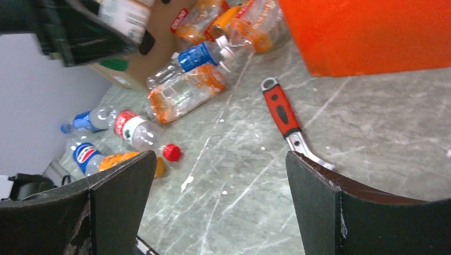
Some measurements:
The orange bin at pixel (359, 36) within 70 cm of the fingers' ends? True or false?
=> true
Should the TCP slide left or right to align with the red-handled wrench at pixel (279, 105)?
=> right
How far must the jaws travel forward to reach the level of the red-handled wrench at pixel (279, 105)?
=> Estimated 19.1 cm.
